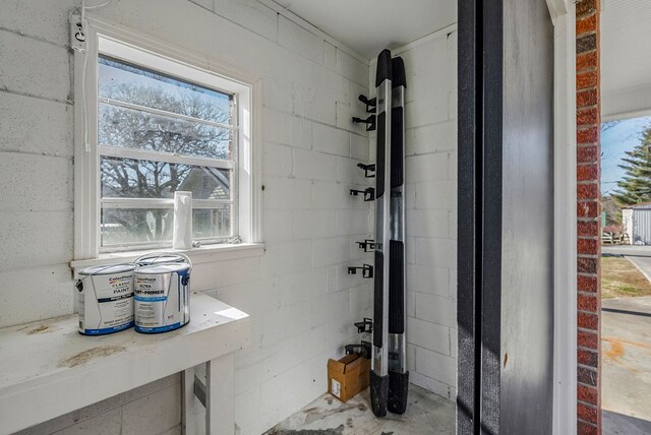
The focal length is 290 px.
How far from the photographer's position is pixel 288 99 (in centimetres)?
189

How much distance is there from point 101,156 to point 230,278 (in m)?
0.84

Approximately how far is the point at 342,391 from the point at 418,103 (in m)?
2.19

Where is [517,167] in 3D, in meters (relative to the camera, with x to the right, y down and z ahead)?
(0.44, -0.12, 0.66)

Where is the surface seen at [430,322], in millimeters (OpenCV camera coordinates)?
(787, 787, 2148)

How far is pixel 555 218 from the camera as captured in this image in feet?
4.43

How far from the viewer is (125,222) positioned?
53.6 inches

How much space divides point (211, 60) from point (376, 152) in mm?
1197

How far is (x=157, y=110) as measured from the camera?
146cm

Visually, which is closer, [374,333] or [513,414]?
[513,414]

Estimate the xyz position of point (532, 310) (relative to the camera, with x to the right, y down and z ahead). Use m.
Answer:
(0.63, 0.28, 0.88)

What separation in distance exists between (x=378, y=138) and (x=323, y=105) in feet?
1.56

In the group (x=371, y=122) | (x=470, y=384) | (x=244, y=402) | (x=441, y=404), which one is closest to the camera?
(x=470, y=384)

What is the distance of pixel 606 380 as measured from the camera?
225 centimetres

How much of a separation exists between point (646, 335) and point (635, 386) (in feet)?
4.78

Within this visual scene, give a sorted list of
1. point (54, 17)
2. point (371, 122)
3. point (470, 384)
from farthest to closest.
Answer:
point (371, 122)
point (54, 17)
point (470, 384)

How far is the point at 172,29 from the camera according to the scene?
1385mm

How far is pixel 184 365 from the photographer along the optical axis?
957 mm

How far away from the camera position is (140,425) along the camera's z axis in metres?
1.27

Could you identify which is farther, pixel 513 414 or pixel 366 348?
pixel 366 348

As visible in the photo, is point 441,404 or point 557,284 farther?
point 441,404

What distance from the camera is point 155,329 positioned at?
96 centimetres

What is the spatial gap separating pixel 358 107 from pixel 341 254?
1.23m
